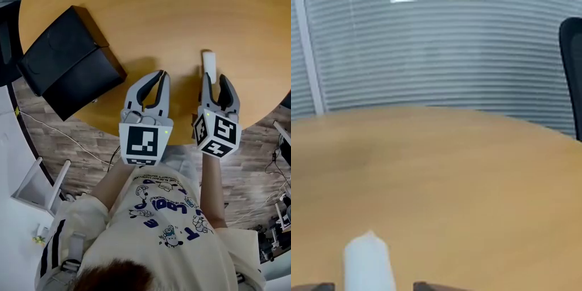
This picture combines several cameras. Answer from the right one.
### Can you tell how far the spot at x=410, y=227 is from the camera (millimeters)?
193mm from the camera.

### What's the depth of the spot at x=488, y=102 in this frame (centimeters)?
83.4cm, roughly.

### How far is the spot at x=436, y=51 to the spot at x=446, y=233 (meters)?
It's about 0.683m.

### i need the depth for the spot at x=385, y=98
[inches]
30.3in, roughly.

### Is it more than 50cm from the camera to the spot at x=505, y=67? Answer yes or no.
yes

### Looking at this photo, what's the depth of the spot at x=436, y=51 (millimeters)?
That's 743mm.

